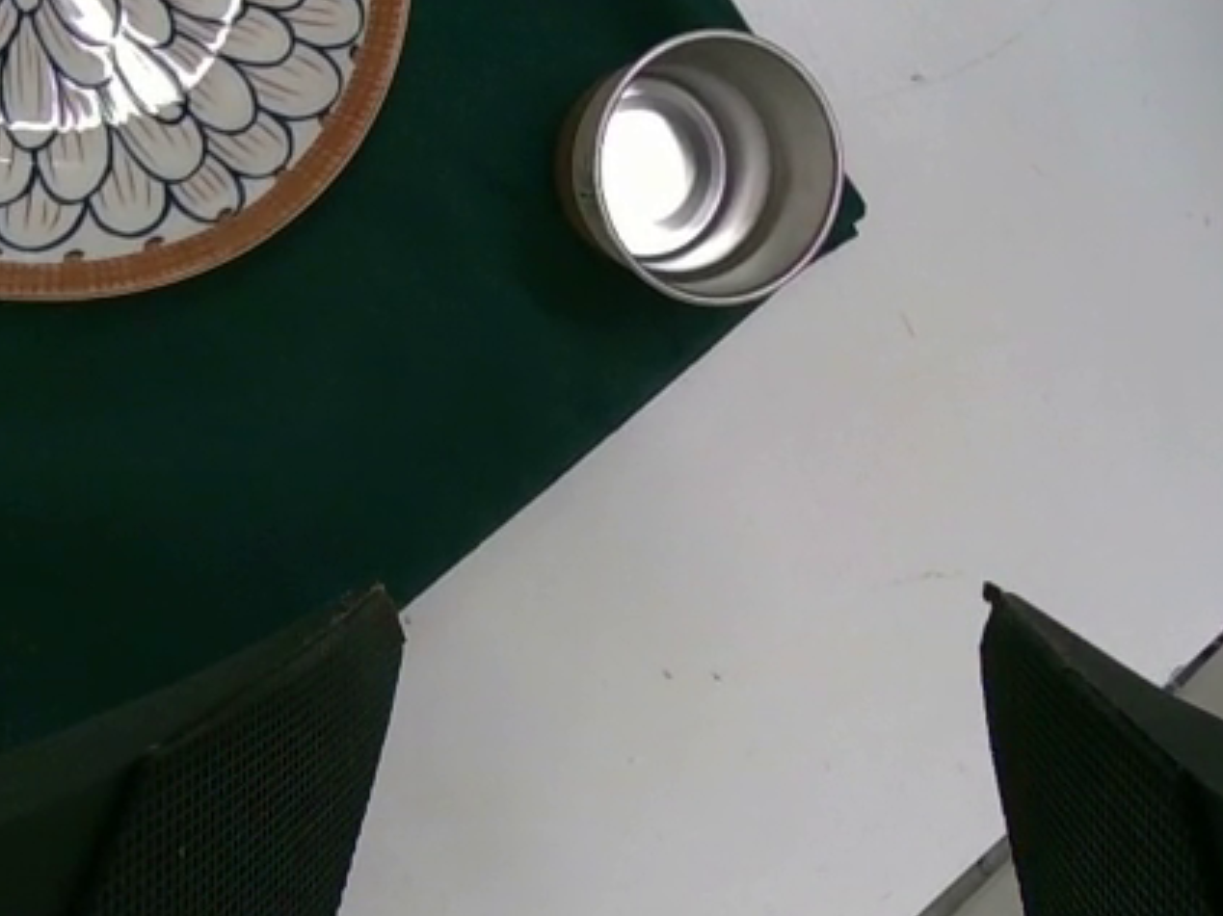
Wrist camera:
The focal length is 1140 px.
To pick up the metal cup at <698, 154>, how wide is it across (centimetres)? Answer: Best guess: 8.4 cm.
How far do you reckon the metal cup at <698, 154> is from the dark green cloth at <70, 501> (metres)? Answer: The distance is about 0.240 m.
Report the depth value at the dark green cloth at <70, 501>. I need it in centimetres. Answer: The depth is 35.7 cm.
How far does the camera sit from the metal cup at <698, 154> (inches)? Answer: About 16.2 in.
